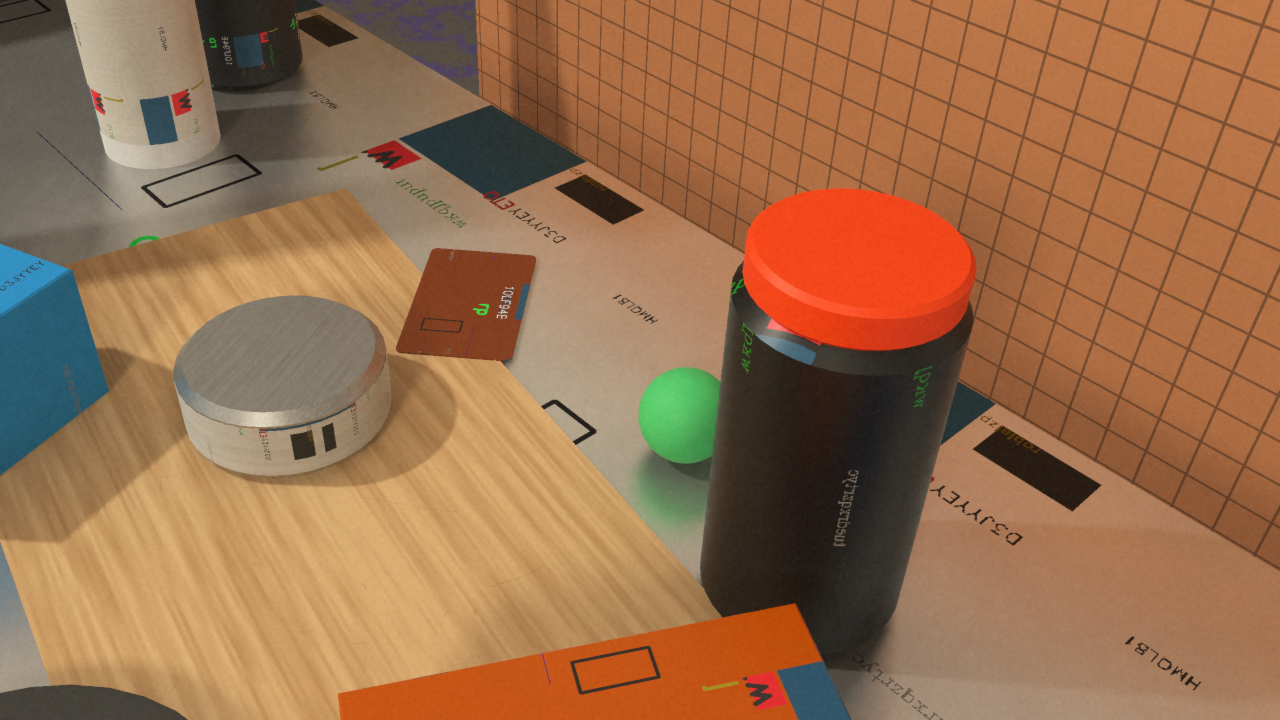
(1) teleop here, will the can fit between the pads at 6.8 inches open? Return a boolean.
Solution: true
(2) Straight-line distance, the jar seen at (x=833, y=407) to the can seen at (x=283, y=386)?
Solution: 9.2 inches
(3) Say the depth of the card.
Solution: 23.1 inches
